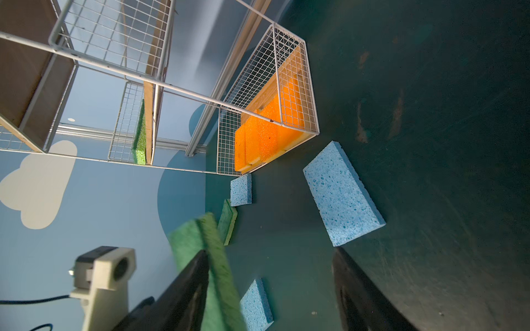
How far forward must the end effector still travel before its fingertips draw even with the light blue sponge at pixel x=241, y=184?
Roughly 0.373 m

Sideways, where's the light blue sponge at pixel x=241, y=184 compared to the fingertips?
Left 0.069 m

